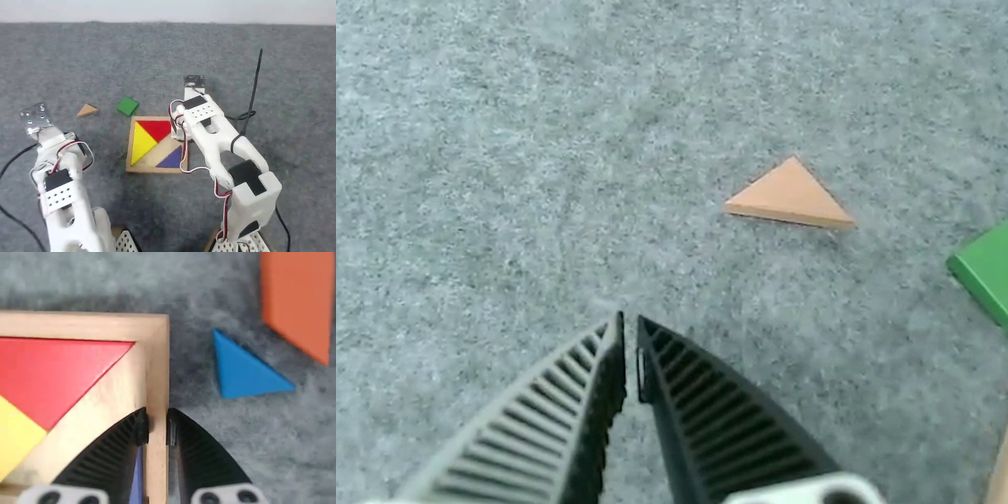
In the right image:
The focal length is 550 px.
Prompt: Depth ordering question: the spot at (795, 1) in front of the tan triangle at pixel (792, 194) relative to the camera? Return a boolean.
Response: False

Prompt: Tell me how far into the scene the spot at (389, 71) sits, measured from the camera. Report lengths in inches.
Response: 8 in or so.

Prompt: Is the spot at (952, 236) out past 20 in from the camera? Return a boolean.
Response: False

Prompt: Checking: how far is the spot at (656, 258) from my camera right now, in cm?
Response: I'd say 19 cm.

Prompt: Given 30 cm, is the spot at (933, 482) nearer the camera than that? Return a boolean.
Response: True

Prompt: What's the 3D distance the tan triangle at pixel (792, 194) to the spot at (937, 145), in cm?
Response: Looks like 6 cm.

